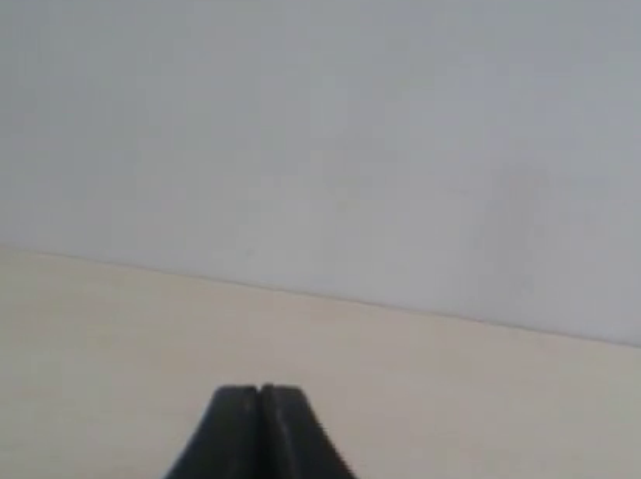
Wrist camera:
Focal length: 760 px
**Question:** Is the surface at x=623, y=461 more remote from the camera than the surface at x=488, y=222?
**Answer:** no

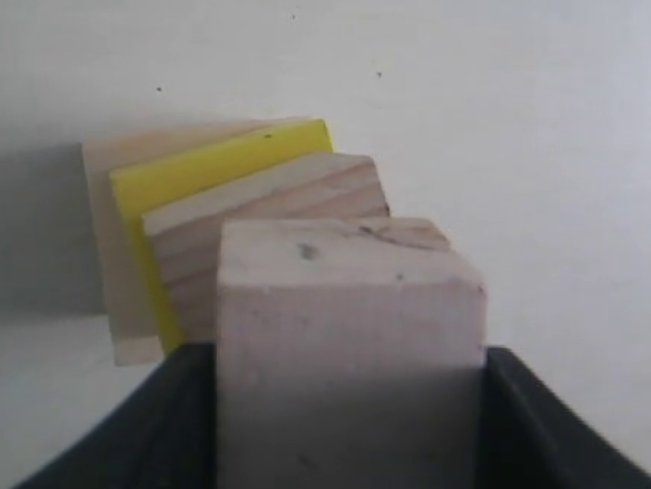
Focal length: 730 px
**Question:** Is the surface at x=549, y=367 more remote from the camera than the surface at x=385, y=357?
**Answer:** yes

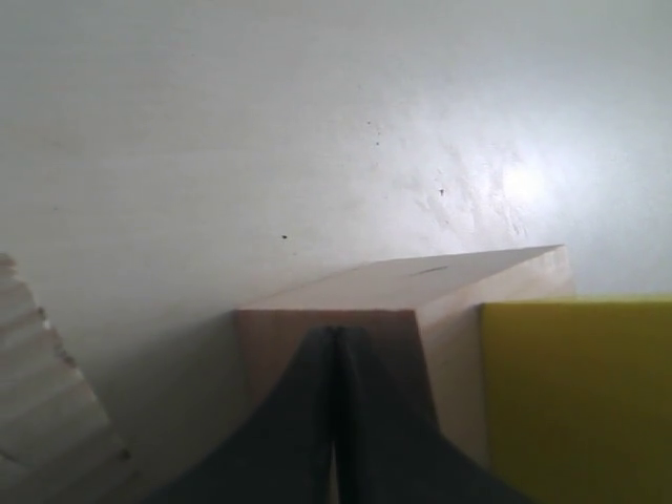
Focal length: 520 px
**Question:** Is the surface at x=219, y=376 more remote from the camera than the surface at x=287, y=201?
**Answer:** no

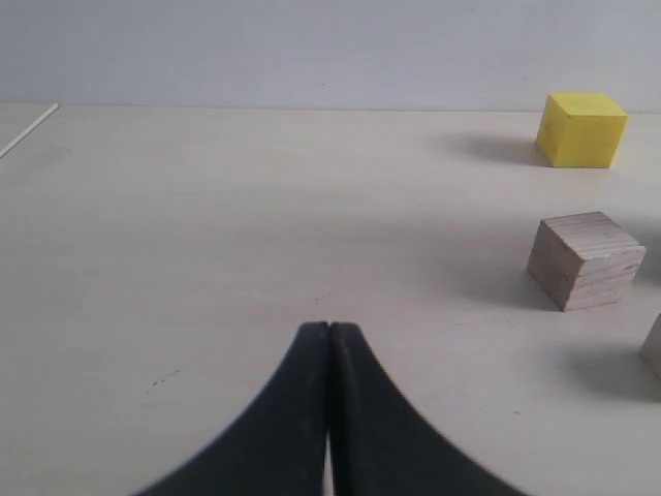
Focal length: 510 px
**Question:** Is the surface at x=131, y=181 more remote from the camera than the surface at x=498, y=53?
**Answer:** no

